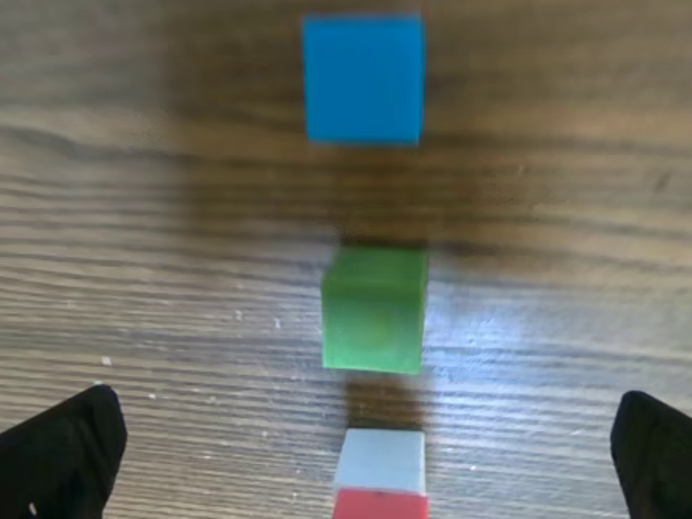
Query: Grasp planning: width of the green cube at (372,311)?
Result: 25 millimeters
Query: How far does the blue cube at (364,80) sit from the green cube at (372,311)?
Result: 55 millimeters
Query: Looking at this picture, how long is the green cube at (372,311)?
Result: 36 millimeters
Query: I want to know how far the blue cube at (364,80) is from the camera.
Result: 112 millimeters
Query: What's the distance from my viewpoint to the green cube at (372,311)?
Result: 128 millimeters
